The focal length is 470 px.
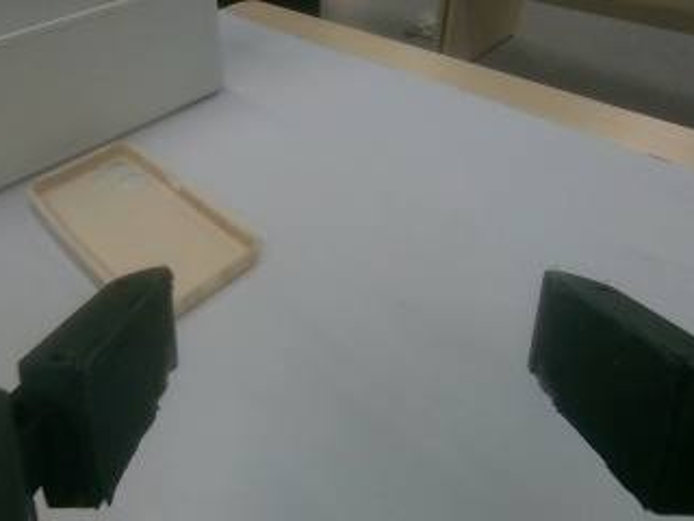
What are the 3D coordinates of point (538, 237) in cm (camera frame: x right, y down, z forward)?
(11.2, -1.3, 28.7)

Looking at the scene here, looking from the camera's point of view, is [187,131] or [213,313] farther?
[187,131]

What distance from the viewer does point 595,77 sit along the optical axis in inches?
75.15

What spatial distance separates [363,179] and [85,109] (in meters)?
0.208

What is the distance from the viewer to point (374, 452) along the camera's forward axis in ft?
0.648

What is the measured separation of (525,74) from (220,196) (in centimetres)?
192.6

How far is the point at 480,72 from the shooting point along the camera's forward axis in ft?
1.599

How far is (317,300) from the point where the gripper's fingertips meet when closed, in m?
0.142

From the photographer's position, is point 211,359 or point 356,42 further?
point 356,42

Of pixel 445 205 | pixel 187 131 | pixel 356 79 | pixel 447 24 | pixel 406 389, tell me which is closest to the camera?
pixel 406 389

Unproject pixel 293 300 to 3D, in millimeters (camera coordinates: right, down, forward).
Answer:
(-29, 22, 252)

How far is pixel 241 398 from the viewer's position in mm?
213

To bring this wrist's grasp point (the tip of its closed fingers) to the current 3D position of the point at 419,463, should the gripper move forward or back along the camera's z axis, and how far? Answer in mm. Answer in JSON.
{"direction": "forward", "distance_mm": 82}

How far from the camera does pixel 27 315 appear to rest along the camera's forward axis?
243 mm

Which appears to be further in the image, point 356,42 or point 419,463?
point 356,42

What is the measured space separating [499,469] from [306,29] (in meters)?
0.541

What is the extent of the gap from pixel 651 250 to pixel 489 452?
162mm

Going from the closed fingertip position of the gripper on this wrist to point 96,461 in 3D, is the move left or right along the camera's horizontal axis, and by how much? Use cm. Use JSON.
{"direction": "left", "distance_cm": 3.4}

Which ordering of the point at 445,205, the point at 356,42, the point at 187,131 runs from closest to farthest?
the point at 445,205
the point at 187,131
the point at 356,42

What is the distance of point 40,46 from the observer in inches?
11.25

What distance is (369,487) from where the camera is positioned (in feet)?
0.616

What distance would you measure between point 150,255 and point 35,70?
14.9cm

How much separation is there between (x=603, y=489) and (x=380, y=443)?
8.6cm

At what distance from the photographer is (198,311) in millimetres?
246

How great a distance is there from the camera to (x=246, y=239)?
0.915 ft

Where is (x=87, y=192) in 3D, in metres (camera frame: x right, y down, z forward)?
(-0.181, -0.048, 0.314)

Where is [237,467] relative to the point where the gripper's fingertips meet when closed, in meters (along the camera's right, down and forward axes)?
(-0.045, 0.079, 0.079)
